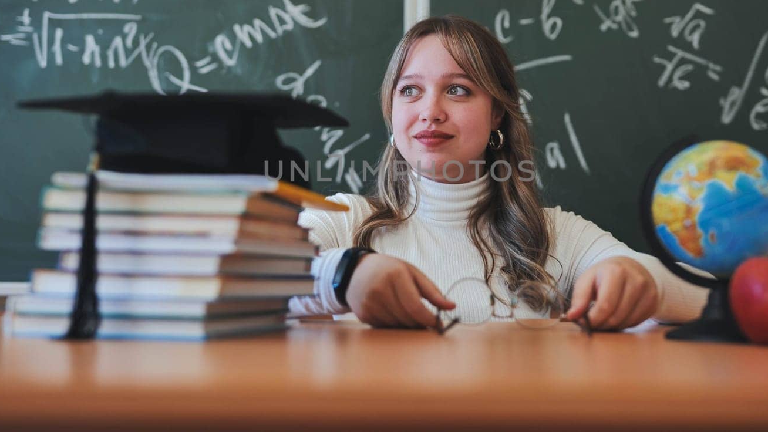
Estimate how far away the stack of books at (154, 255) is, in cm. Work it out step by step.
Endpoints: (42, 202), (345, 208)
Actual size ≈ 27.5 cm
Size in pixels = sqrt((345 - 42)^2 + (208 - 202)^2) = 303 px
Focal length ≈ 780 px
Depth = focal length * actual size / size in pixels = 780 * 27.5 / 303 = 70.8 cm
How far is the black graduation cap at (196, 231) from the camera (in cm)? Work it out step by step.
Endpoints: (43, 207), (348, 207)
Actual size ≈ 29.3 cm
Size in pixels = 348 - 43 = 305 px
Depth = focal length * actual size / size in pixels = 780 * 29.3 / 305 = 74.9 cm
